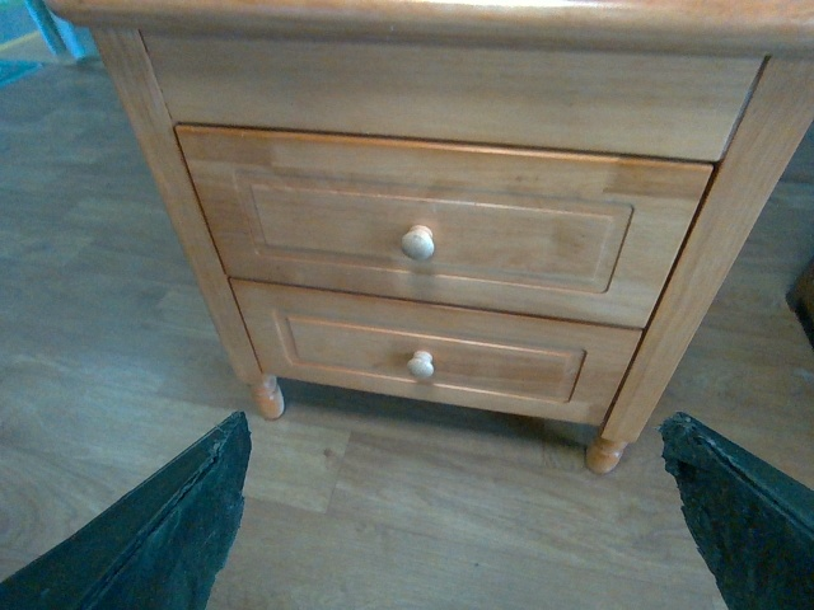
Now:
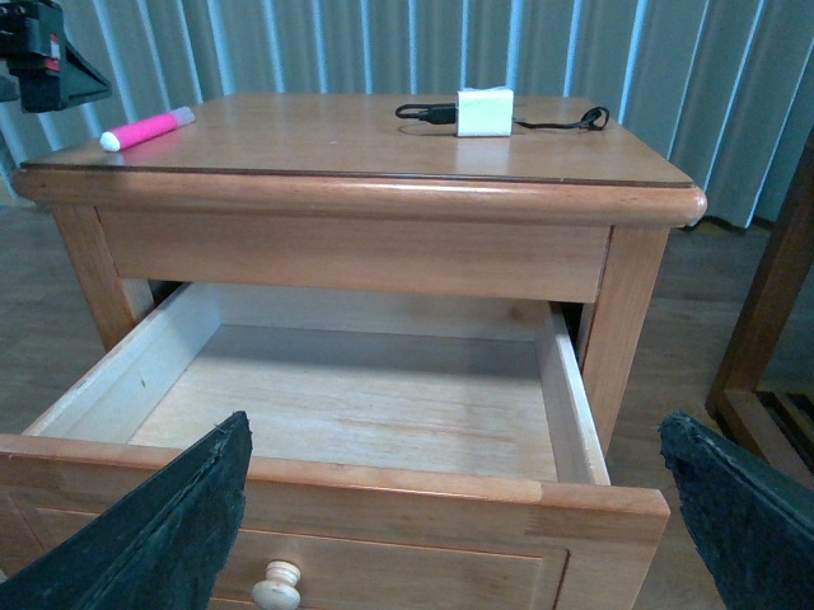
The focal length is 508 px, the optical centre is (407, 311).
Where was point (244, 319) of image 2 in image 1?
hidden
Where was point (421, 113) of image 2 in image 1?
out of view
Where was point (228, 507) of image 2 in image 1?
on the gripper
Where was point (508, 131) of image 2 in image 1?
out of view
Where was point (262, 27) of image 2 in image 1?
out of view
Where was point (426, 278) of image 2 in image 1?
[519, 125]
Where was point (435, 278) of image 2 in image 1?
[530, 126]
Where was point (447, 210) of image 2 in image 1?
[557, 33]
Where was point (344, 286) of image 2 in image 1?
[421, 133]
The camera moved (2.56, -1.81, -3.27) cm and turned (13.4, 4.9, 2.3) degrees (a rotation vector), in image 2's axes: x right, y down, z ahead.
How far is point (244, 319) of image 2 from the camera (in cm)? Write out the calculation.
Same point in image 1: hidden, so can't triangulate
Estimated depth: about 55.4 cm
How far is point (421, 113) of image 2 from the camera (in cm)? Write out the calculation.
Same point in image 1: out of view, so can't triangulate
Estimated depth: about 47.4 cm
